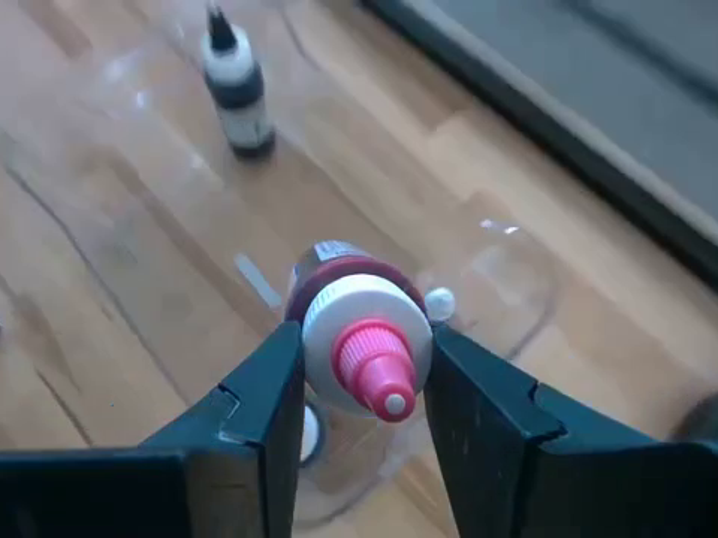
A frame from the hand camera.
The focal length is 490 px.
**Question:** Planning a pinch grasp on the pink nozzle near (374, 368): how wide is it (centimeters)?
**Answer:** 1.4 cm

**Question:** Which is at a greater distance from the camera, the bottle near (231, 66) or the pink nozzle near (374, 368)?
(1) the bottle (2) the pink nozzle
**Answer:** (1)

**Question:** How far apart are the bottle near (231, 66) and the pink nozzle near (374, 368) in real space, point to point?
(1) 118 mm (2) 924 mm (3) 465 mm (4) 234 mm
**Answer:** (4)

